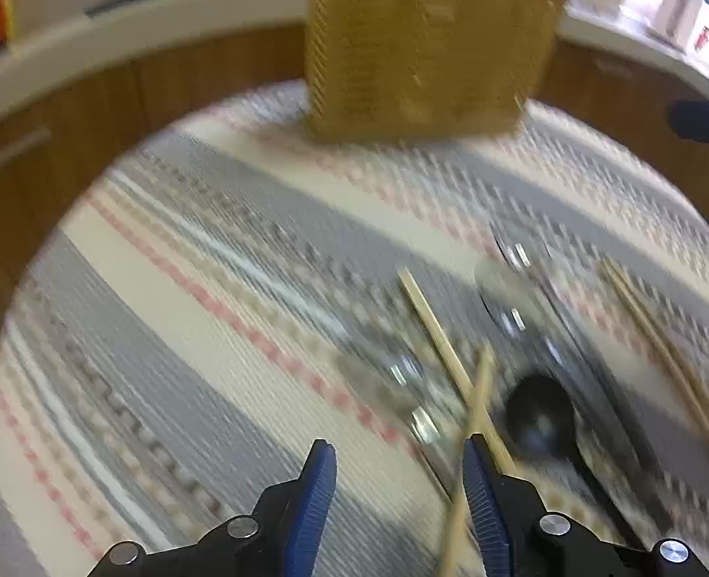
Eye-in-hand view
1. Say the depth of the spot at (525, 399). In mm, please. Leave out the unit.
156
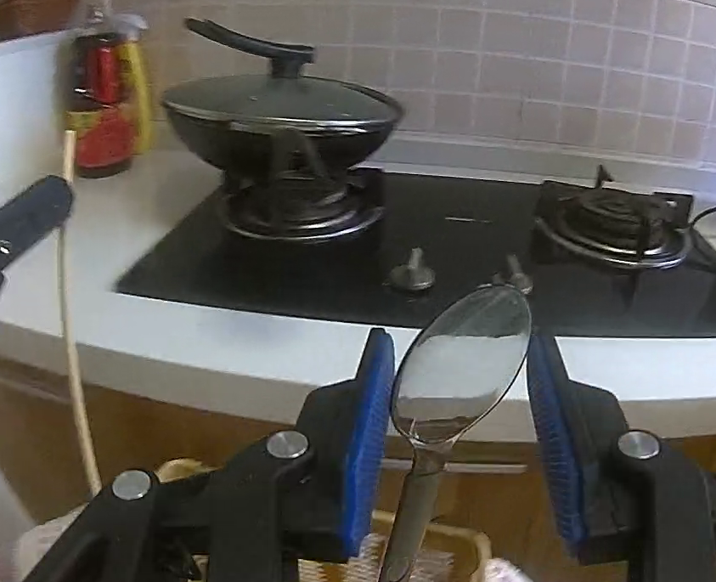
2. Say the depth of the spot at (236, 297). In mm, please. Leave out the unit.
514
